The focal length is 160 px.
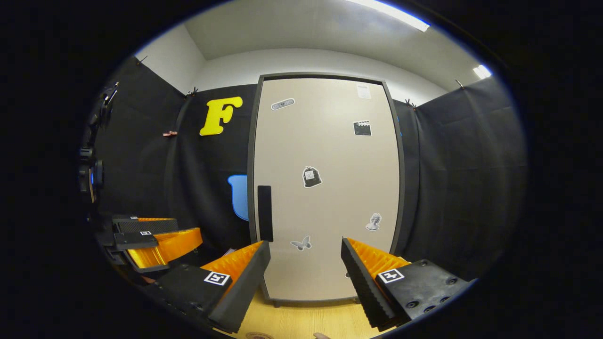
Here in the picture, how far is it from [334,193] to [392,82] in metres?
1.78

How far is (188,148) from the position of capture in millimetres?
775

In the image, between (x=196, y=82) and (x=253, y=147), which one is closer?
(x=253, y=147)

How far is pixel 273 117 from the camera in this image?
1.161 feet

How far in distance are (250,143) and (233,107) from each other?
690 mm

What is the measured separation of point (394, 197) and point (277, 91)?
44.5 centimetres

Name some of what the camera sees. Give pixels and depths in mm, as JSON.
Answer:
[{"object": "cabinet door", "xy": [325, 188], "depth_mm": 336}]

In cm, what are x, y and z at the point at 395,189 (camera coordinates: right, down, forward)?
(23.1, 4.6, 32.0)

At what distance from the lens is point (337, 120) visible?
34.3 cm

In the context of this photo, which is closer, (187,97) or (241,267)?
(241,267)

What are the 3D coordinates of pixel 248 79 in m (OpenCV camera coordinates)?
(-0.434, -0.845, 0.919)

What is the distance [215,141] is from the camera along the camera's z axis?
80.1 centimetres

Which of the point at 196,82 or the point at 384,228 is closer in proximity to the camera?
the point at 384,228

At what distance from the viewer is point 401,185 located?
0.32m

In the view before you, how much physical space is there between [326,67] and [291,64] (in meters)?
0.32

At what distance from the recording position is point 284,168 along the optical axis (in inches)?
13.54

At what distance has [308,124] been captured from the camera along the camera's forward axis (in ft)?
1.14

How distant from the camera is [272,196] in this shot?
34.1 centimetres
